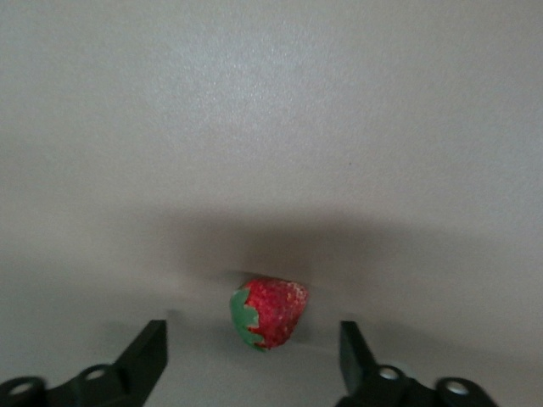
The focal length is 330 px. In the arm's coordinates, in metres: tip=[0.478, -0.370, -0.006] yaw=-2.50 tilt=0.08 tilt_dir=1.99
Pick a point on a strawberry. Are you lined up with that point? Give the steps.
Strawberry: at (266, 305)
Going straight down, the gripper lands at: (253, 331)
Gap right in the picture ~ 0.009 m
Gap up in the picture ~ 0.025 m
Picture right, in the arm's axes = (cos(yaw), sin(yaw)) = (cos(-2.50), sin(-2.50)) = (-0.801, -0.598)
Picture up, in the arm's axes = (-sin(yaw), cos(yaw)) = (0.598, -0.801)
Move = gap right * picture right + gap up * picture up = 0.009 * (-0.801, -0.598) + 0.025 * (0.598, -0.801) = (0.008, -0.025) m
Target = tip + move = (0.478, -0.370) + (0.008, -0.025) = (0.486, -0.395) m
Length of the move = sqrt(0.008**2 + (-0.025)**2) = 0.026 m
Lined up (within 0.02 m)? 0.026 >= 0.02, so no
